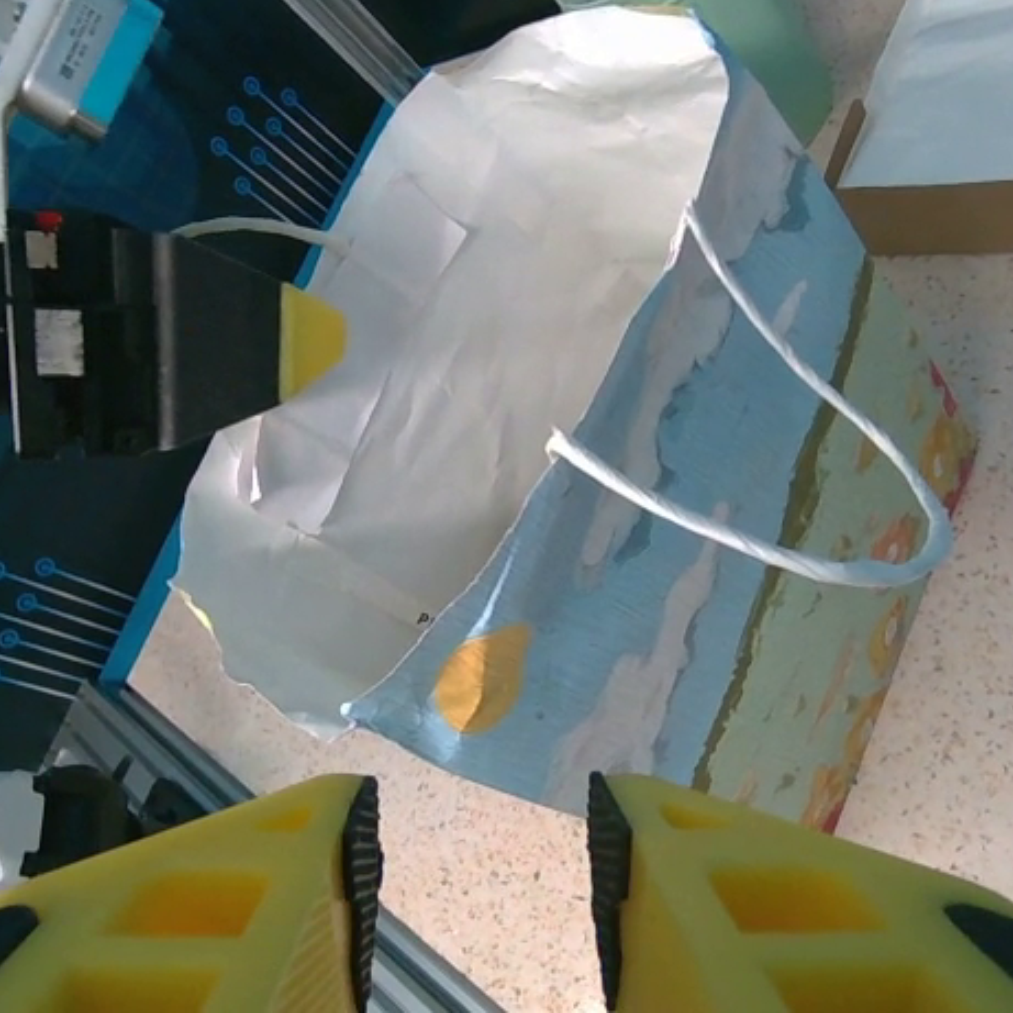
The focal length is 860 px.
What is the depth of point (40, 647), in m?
0.82
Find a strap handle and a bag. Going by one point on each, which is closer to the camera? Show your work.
Strap handle: pixel (864, 572), depth ≈ 16.2 cm
Bag: pixel (521, 282), depth ≈ 35.2 cm
Compare the depths: 16.2 < 35.2
Closer: strap handle
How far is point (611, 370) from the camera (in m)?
0.20
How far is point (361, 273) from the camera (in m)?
0.31
